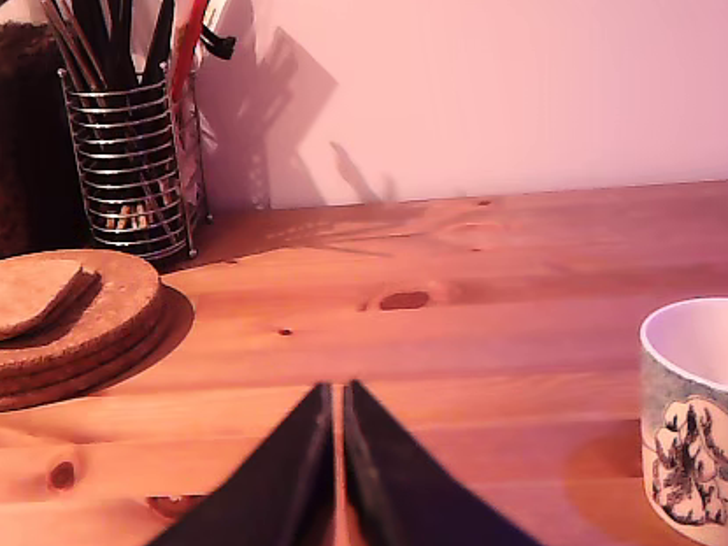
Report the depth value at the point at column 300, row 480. ~94 mm
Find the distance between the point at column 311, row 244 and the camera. ~676 mm
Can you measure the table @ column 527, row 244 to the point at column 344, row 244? ~149 mm
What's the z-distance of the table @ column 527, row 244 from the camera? ~654 mm
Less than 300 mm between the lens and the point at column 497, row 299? no
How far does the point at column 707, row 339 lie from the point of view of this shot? ~364 mm
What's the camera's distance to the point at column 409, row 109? ~710 mm
